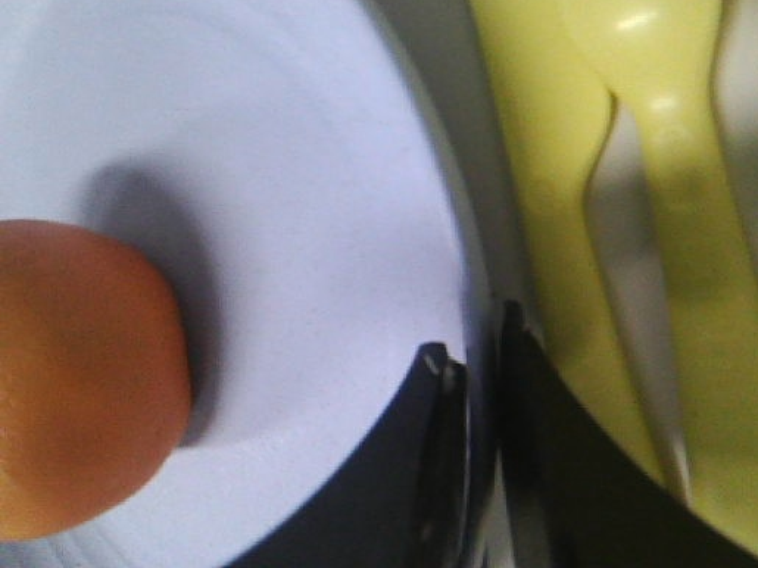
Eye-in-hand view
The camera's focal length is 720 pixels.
the orange near (74,378) forward distance from tips along the approach axis: 24 mm.
the orange near (74,378) L-R distance from jaws: Left by 80 mm.
